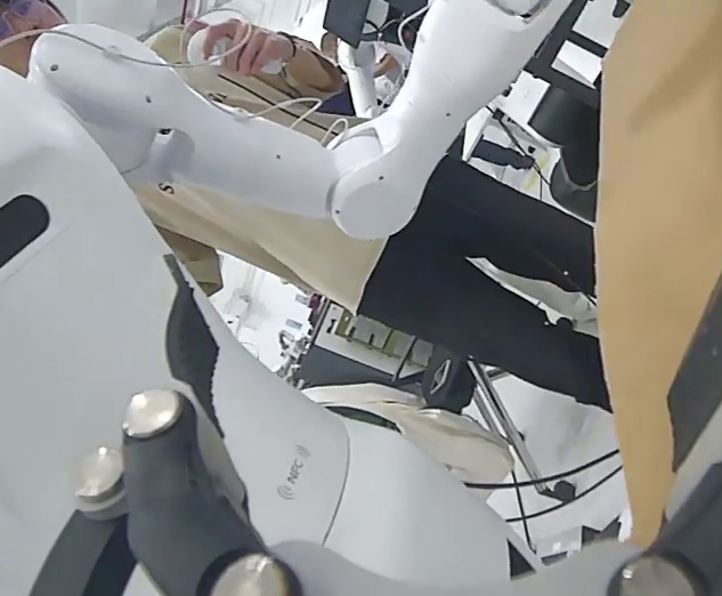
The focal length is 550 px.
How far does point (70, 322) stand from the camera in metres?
0.345

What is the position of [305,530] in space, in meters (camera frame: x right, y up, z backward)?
(-0.033, -0.146, -0.389)

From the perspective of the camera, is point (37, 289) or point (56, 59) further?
point (56, 59)

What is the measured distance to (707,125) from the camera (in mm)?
167

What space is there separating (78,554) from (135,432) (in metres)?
0.017

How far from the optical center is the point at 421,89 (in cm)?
55.2

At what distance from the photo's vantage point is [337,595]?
0.228 ft

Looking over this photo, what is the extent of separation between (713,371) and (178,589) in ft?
0.254

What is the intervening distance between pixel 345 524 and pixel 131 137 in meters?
0.382

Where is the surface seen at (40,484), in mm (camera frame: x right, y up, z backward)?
(-161, -94, -334)

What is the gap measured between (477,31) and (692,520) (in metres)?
0.510

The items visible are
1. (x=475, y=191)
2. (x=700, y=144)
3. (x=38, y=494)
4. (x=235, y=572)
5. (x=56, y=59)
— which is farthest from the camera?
(x=475, y=191)

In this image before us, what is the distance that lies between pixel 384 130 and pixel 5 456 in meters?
0.414

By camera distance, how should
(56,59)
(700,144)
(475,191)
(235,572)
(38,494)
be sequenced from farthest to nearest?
(475,191), (56,59), (38,494), (700,144), (235,572)

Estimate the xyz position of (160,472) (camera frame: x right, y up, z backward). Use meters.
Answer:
(-0.026, -0.023, -0.083)

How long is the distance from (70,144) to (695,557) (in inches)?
15.35

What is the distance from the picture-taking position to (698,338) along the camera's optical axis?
89 millimetres

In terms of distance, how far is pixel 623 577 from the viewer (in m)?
0.062

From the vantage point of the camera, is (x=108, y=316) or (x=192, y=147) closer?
(x=108, y=316)

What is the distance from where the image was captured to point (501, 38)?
0.489 m

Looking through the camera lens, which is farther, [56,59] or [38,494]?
[56,59]

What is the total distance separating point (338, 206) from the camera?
0.621 m

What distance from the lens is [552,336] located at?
3.318 feet
